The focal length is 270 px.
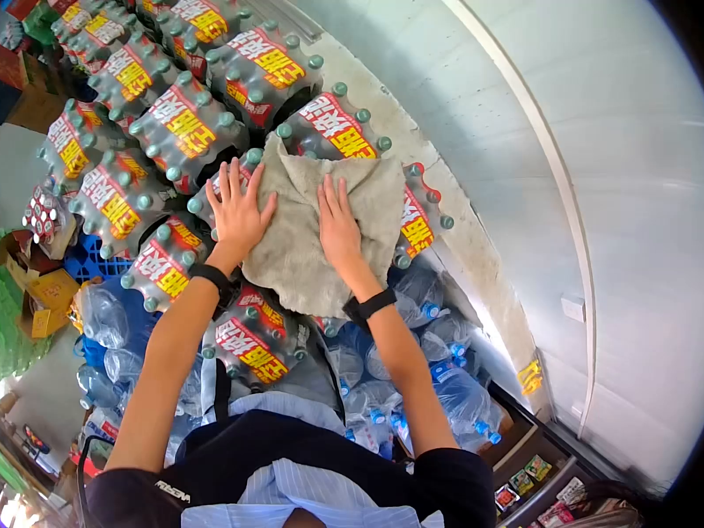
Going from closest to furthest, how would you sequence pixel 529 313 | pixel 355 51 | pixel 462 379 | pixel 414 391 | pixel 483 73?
pixel 414 391 → pixel 483 73 → pixel 355 51 → pixel 529 313 → pixel 462 379

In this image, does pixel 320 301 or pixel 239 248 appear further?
pixel 320 301

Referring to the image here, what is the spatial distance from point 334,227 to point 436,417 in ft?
1.085

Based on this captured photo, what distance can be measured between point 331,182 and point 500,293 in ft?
2.577

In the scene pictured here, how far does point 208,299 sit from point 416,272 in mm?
888

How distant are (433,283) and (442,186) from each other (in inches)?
17.91

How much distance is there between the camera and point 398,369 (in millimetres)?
378

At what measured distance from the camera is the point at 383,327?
419 millimetres

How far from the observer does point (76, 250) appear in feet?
2.817

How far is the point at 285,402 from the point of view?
0.398 m

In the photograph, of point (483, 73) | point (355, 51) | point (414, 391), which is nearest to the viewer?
point (414, 391)

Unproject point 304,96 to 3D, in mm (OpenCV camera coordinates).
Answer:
(-94, -361, 498)

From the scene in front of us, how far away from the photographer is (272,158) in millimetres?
420

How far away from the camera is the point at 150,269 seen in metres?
0.392

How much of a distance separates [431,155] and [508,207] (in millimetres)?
263

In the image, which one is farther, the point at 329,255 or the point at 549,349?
the point at 549,349

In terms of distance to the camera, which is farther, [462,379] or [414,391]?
[462,379]

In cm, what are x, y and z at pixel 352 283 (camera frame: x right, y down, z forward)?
(0.1, 3.1, 43.8)

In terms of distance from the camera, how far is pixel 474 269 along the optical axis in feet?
2.767

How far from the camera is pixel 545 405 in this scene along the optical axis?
1.203 metres

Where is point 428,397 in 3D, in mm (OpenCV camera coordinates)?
(106, 179, 323)

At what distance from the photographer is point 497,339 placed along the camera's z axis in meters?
1.039

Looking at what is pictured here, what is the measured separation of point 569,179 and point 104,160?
891 mm
